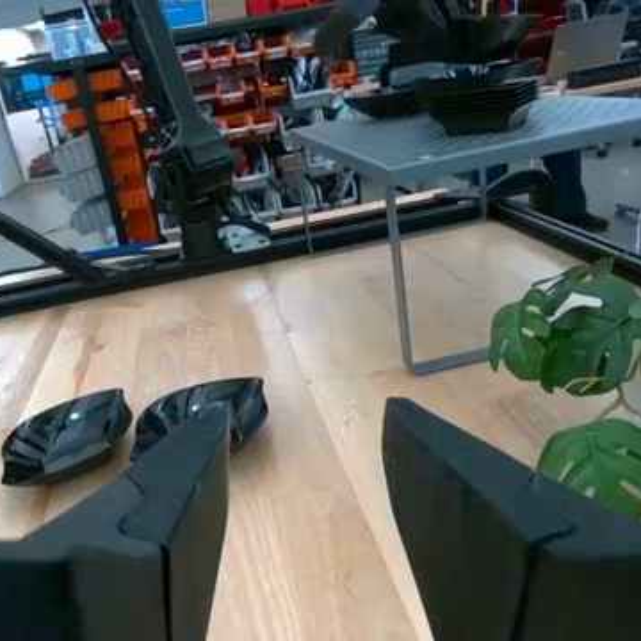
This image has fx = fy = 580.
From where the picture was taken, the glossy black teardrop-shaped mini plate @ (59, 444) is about 0.38 metres away.
